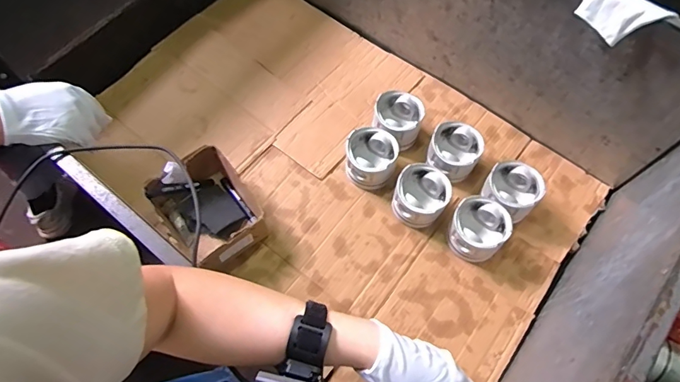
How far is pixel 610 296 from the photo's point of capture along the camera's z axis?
58.1 centimetres

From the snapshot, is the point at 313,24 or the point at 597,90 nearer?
the point at 597,90

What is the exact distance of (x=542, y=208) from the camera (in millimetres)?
918

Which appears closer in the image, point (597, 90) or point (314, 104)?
point (597, 90)

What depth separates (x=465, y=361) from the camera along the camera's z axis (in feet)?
2.567

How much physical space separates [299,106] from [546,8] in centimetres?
53.4

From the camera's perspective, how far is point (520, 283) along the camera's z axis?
84.2 centimetres

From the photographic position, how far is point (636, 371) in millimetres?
429

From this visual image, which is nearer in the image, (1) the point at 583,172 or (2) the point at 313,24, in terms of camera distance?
(1) the point at 583,172

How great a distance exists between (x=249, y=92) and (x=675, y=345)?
104.7 centimetres

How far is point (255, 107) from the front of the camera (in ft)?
3.322

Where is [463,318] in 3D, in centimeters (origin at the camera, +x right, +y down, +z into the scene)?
(23.0, 23.7, 81.2)

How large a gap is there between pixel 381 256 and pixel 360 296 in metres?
0.089

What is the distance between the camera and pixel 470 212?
2.837ft

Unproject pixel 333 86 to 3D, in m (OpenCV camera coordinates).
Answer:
(-0.016, -0.250, 1.044)

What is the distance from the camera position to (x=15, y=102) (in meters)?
0.519

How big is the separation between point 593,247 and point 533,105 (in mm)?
312

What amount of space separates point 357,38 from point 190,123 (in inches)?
18.59

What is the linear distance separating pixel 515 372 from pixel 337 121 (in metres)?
0.611

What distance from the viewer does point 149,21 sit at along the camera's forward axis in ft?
3.431

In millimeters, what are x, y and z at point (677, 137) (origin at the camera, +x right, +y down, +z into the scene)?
(583, -92, 754)

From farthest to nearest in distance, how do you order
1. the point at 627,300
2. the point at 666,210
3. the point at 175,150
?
the point at 175,150 > the point at 666,210 > the point at 627,300

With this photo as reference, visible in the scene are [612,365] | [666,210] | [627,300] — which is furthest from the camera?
[666,210]
